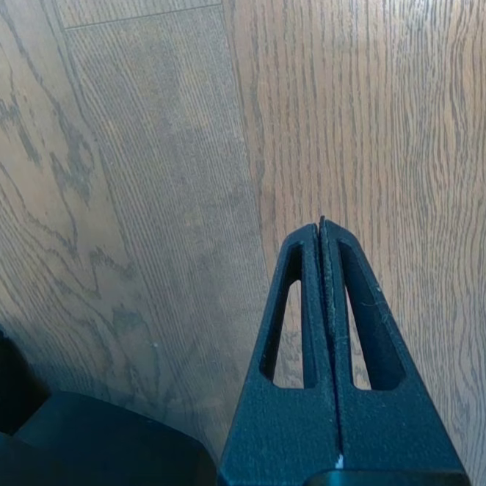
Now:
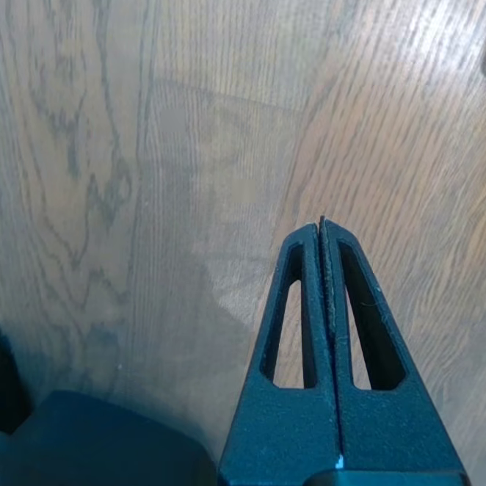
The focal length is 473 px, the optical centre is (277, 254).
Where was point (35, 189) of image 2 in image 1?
[8, 188]
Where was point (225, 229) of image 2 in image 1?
[196, 163]
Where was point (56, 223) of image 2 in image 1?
[40, 215]
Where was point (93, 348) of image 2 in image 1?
[123, 333]
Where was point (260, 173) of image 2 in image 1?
[207, 88]
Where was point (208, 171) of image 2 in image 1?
[155, 106]
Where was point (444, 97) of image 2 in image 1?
out of view
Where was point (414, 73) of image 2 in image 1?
out of view
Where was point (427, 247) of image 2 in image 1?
[416, 105]
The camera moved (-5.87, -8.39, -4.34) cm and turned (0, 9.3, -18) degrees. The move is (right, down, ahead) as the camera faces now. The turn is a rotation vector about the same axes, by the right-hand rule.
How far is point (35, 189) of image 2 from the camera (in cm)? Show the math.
In image 1: (8, 188)
Lens distortion: small
With the camera's turn undone = (8, 188) rotated by (0, -9.3, 18) degrees = (-64, 79)
Shift in y = 79 - 189 = -110 px
Pixels from centre = 79 - 254 = -175 px
Depth = (focal length * move down - pixels from centre * move ahead) / shift = (473 * (-8.39) - (-175) * (-4.34)) / (-110) = (-3968.47 - 759.5) / (-110) = -4727.97 / (-110) = 43.0 cm
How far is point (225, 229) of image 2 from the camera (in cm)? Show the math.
In image 1: (196, 163)
Lens distortion: small
With the camera's turn undone = (196, 163) rotated by (0, -9.3, 18) degrees = (149, 126)
Shift in y = 126 - 229 = -103 px
Pixels from centre = 126 - 254 = -128 px
Depth = (focal length * move down - pixels from centre * move ahead) / shift = (473 * (-8.39) - (-128) * (-4.34)) / (-103) = (-3968.47 - 555.52) / (-103) = -4523.99 / (-103) = 43.9 cm
